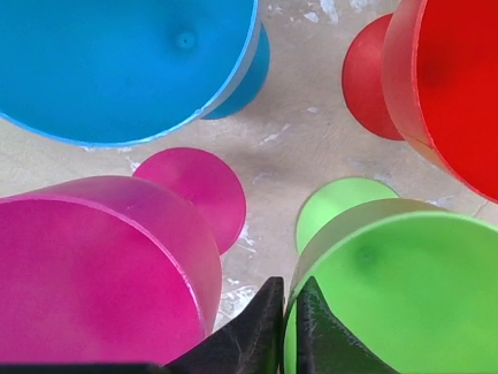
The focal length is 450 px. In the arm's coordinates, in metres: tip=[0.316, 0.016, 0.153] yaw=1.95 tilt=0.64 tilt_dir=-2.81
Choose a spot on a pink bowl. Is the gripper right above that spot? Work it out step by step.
Pink bowl: at (97, 269)
Where the gripper would land: (292, 209)
Offset right in the image ≈ -0.084 m
Offset up in the image ≈ -0.008 m
Image right, in the arm's axes = (cos(yaw), sin(yaw)) = (cos(1.95), sin(1.95)) = (-0.370, 0.929)
Image up, in the arm's axes = (-sin(yaw), cos(yaw)) = (-0.929, -0.370)
Move = offset right * image right + offset up * image up = -0.084 * (-0.370, 0.929) + (-0.008) * (-0.929, -0.370) = (0.039, -0.075) m
Goal = tip + move = (0.316, 0.016) + (0.039, -0.075) = (0.355, -0.059) m
Length of the move = sqrt(0.039^2 + (-0.075)^2) = 0.085 m
Lined up (within 0.02 m)? 0.085 >= 0.02, so no
